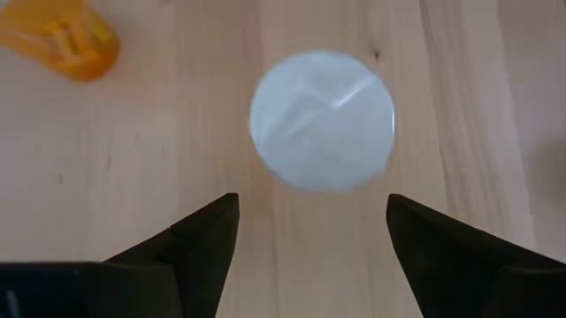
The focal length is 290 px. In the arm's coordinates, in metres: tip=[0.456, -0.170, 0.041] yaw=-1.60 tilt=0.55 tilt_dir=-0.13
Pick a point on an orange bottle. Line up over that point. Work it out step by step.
Orange bottle: pixel (54, 30)
Going straight down, the gripper lands at: (300, 213)
Offset right in the image ≈ -0.113 m
Offset up in the image ≈ 0.079 m
Image right, in the arm's axes = (cos(yaw), sin(yaw)) = (cos(-1.60), sin(-1.60)) = (-0.029, -1.000)
Image up, in the arm's axes = (-sin(yaw), cos(yaw)) = (1.000, -0.029)
Move = offset right * image right + offset up * image up = -0.113 * (-0.029, -1.000) + 0.079 * (1.000, -0.029) = (0.082, 0.111) m
Goal = tip + move = (0.456, -0.170) + (0.082, 0.111) = (0.538, -0.059) m
Distance to move = sqrt(0.082^2 + 0.111^2) = 0.138 m
Already lined up (within 0.02 m)? 0.138 >= 0.02, so no
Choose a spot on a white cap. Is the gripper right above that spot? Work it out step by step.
White cap: pixel (323, 115)
Going straight down, the gripper lands at: (300, 213)
Offset right in the image ≈ -0.001 m
Offset up in the image ≈ 0.027 m
Image right, in the arm's axes = (cos(yaw), sin(yaw)) = (cos(-1.60), sin(-1.60)) = (-0.029, -1.000)
Image up, in the arm's axes = (-sin(yaw), cos(yaw)) = (1.000, -0.029)
Move = offset right * image right + offset up * image up = -0.001 * (-0.029, -1.000) + 0.027 * (1.000, -0.029) = (0.027, 0.000) m
Goal = tip + move = (0.456, -0.170) + (0.027, 0.000) = (0.483, -0.170) m
Distance to move = sqrt(0.027^2 + 0.000^2) = 0.027 m
Lined up (within 0.02 m)? 0.027 >= 0.02, so no
